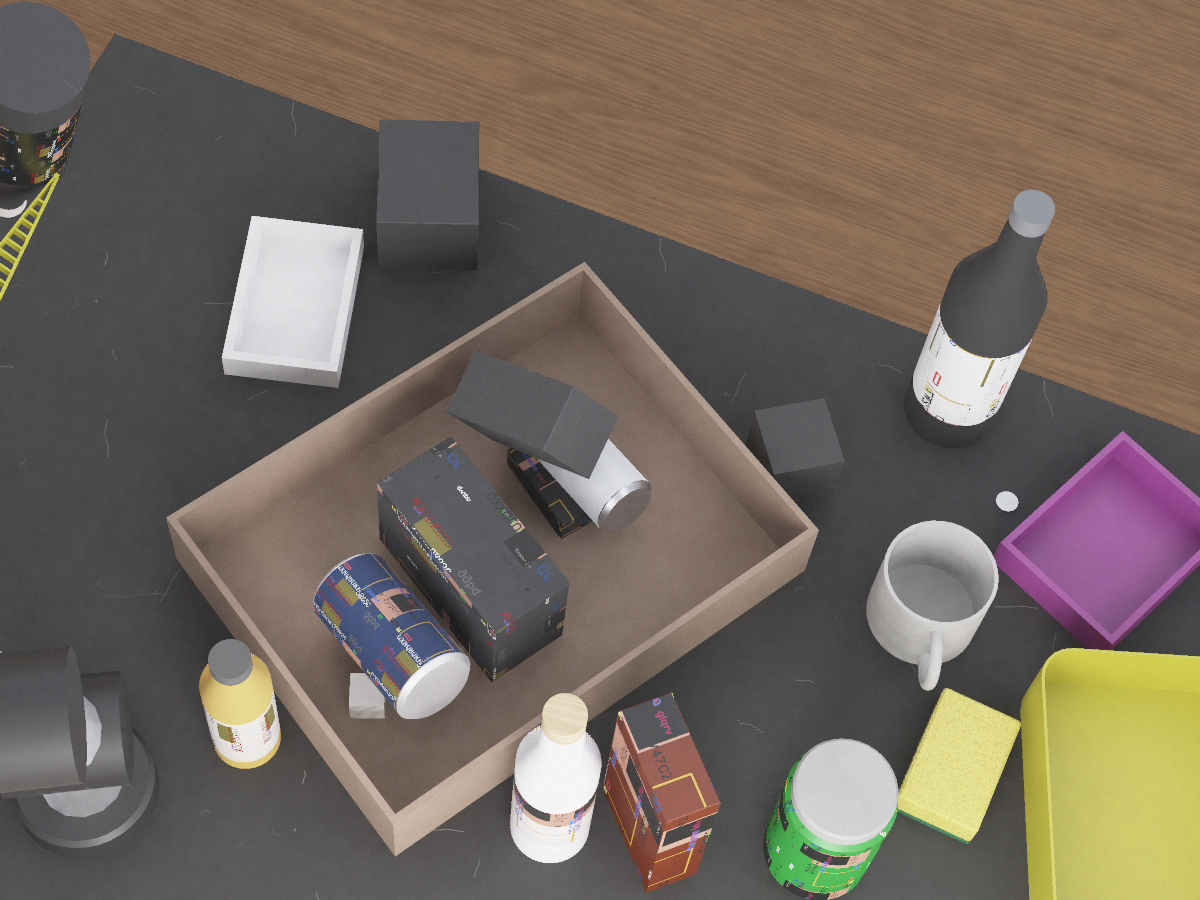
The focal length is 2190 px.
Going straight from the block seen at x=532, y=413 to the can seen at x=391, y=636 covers 20 cm.
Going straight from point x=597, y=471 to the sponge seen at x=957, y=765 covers 36 cm.
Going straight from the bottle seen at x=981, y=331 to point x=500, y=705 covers 47 cm.
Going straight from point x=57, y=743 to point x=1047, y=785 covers 75 cm.
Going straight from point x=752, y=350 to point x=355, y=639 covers 45 cm.
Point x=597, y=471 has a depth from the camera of 171 cm.
